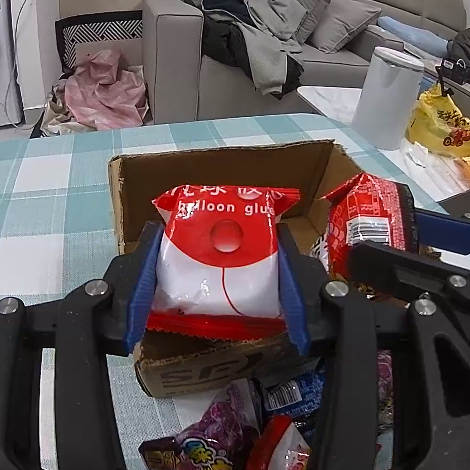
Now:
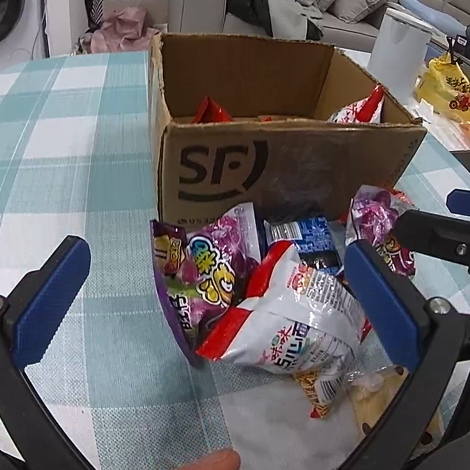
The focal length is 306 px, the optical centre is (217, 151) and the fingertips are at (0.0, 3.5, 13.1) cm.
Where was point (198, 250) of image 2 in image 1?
[192, 448]
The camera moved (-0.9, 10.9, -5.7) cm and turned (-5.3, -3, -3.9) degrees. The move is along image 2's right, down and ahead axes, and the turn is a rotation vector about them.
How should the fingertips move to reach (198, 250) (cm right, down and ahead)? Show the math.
In image 1: (192, 448)
Lens distortion: too large to triangulate
Depth by eye ~ 20.0 cm
Right of the camera ~ -1.3 cm
Down from the camera ~ 6.7 cm
Offset = (right, down, depth) - fingertips = (-1.3, 6.7, 20.0) - (0.0, 3.5, 13.1) = (-1.3, 3.2, 6.9) cm
Between the fingers? no
